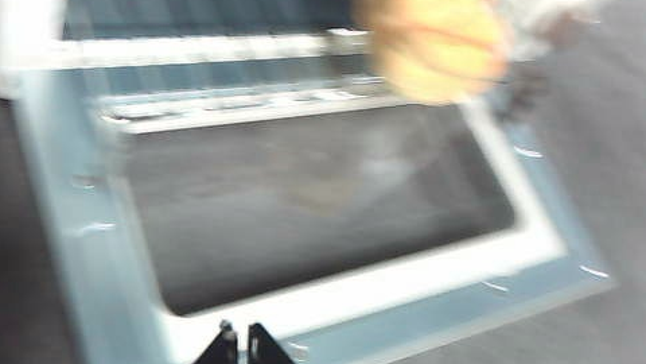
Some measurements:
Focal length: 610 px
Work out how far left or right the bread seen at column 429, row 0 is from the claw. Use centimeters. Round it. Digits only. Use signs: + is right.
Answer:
+8
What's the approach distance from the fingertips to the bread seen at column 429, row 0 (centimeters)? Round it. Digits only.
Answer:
18
